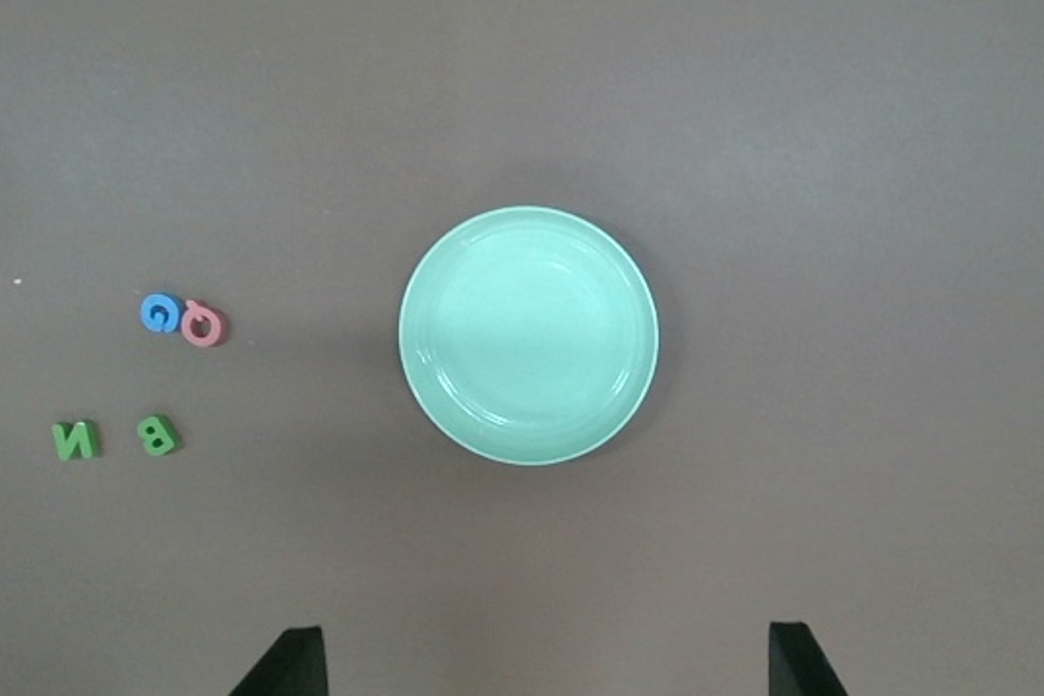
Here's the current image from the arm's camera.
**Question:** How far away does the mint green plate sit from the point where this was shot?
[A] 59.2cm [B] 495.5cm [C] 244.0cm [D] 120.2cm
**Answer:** [A] 59.2cm

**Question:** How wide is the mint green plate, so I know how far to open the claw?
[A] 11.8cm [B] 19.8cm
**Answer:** [B] 19.8cm

